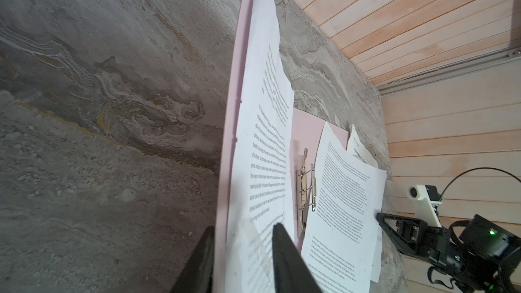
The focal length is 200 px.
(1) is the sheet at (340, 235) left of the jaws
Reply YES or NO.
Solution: NO
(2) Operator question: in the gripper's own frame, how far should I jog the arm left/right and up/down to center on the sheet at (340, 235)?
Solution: right by 190 mm and down by 264 mm
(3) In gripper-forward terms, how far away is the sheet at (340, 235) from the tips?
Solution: 185 mm
